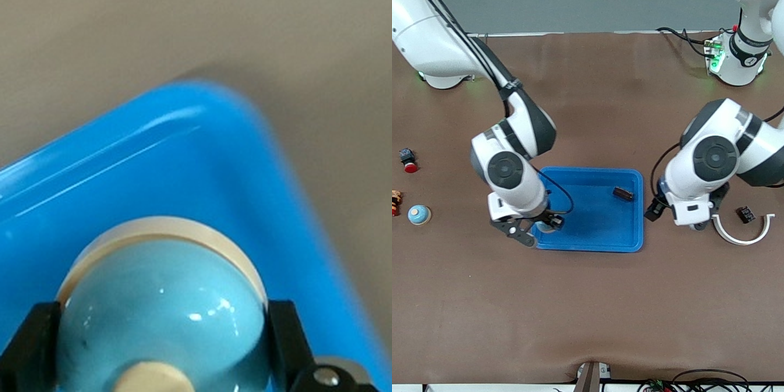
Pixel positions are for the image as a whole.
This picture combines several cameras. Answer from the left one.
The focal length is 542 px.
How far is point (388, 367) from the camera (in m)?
0.27
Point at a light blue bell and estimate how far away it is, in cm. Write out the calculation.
Location: (158, 338)
Endpoints: (58, 338), (264, 338)
Size in pixels = 264 − 58 = 206 px
True size ≈ 5.2 cm
Depth = focal length × true size ÷ size in pixels = 542 × 5.2 ÷ 206 = 13.7 cm
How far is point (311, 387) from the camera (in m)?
0.11
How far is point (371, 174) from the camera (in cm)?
25.8
